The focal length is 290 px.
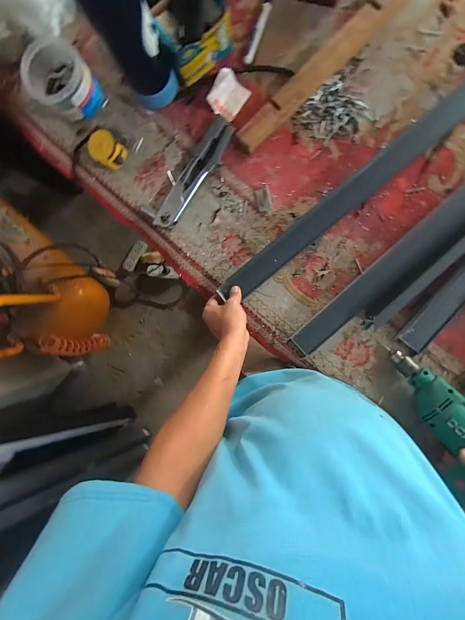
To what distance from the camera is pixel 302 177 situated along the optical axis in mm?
573

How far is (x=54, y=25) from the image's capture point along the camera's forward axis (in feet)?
1.94

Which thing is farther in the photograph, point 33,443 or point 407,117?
point 33,443

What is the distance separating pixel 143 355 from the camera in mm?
1444

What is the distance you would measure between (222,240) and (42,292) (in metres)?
0.76

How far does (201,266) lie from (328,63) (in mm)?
448

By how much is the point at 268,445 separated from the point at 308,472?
53 mm

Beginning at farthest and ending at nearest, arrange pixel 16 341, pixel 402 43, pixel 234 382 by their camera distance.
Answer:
pixel 16 341 → pixel 402 43 → pixel 234 382

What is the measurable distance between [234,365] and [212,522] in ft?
0.86

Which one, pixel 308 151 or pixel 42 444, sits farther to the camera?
pixel 42 444

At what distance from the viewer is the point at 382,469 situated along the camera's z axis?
0.27 metres

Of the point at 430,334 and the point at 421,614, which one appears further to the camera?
the point at 430,334

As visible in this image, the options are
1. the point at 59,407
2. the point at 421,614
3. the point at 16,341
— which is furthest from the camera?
the point at 59,407

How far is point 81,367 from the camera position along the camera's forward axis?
1431mm

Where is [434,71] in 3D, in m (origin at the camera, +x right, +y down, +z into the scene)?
(0.375, -0.442, 0.529)

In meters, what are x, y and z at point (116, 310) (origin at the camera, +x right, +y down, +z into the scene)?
(-0.565, 0.001, 1.420)

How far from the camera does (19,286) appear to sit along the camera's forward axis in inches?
37.18

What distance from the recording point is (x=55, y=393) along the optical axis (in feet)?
4.29

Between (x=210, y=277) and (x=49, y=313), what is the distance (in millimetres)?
645

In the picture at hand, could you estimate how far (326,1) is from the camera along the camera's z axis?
0.56 meters

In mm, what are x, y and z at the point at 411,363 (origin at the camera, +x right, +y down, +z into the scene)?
(327, 96, 528)

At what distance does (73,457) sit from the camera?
1.21m

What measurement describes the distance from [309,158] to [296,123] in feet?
0.24
